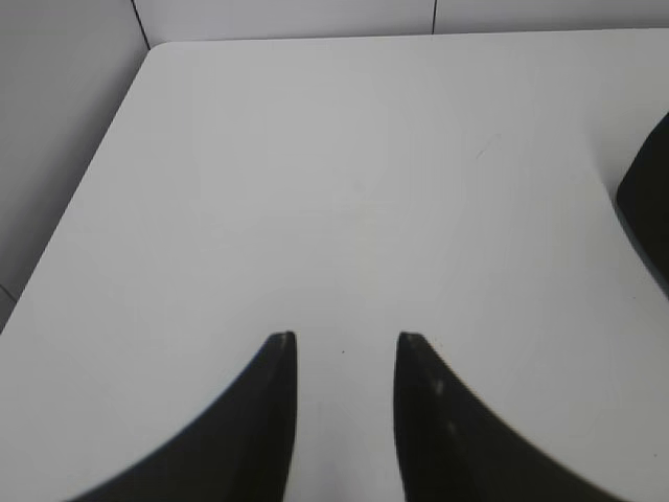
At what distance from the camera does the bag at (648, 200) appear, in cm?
34
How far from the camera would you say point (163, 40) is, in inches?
23
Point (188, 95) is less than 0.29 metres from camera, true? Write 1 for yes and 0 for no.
0
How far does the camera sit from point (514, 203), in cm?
38
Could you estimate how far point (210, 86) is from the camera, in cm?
52
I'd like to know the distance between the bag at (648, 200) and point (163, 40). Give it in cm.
51
